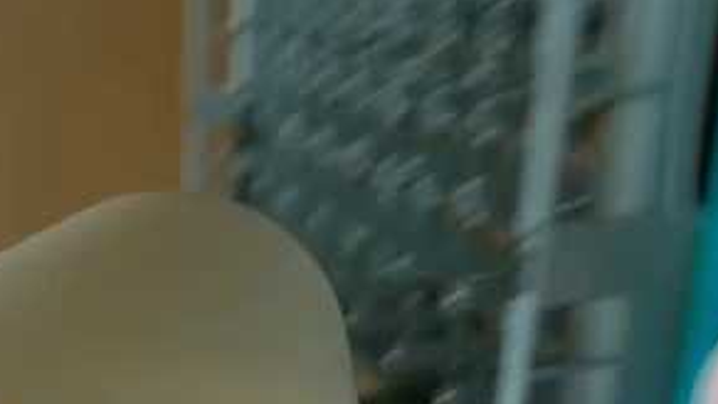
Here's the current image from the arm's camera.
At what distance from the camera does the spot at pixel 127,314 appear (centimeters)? It's about 8.0 cm away.
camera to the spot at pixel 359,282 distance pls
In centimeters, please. The camera is 61.1 cm from the spot at pixel 359,282.
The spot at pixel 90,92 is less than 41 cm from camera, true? no
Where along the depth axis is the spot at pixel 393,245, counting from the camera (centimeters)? Roughly 56.6 cm from the viewpoint.
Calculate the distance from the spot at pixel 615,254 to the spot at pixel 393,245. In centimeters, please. Approximately 25.3 cm.
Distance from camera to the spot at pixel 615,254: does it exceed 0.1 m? yes
